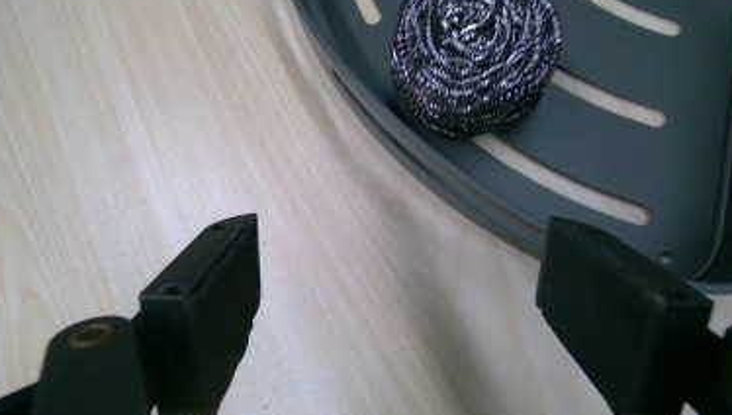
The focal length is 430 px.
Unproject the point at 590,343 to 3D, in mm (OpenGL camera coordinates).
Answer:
(43, -26, -81)

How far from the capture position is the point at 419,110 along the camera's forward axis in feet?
0.518

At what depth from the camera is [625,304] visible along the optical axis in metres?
0.072

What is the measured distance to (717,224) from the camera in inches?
6.10

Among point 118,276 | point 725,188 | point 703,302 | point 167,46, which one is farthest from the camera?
point 167,46

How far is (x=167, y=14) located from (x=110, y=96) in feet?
0.160

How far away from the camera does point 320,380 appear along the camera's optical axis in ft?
0.537

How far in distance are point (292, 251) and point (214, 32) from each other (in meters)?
0.113

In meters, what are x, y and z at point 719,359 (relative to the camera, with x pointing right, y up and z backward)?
(0.052, -0.022, -0.063)

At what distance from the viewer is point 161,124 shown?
0.194 m

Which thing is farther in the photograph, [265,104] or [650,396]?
[265,104]

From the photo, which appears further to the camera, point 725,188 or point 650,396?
point 725,188

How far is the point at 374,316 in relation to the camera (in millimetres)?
166

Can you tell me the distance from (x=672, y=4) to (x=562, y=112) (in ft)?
0.210

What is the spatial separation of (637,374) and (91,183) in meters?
0.214

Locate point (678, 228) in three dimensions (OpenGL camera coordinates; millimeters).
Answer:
(114, -8, -157)

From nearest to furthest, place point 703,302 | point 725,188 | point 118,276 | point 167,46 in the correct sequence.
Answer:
point 703,302 < point 725,188 < point 118,276 < point 167,46

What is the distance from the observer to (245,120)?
189 millimetres

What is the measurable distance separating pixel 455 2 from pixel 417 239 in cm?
8.7

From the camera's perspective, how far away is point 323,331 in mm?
167

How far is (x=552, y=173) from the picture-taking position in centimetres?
16.9

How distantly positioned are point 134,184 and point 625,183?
0.205 metres

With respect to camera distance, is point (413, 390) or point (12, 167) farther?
point (12, 167)
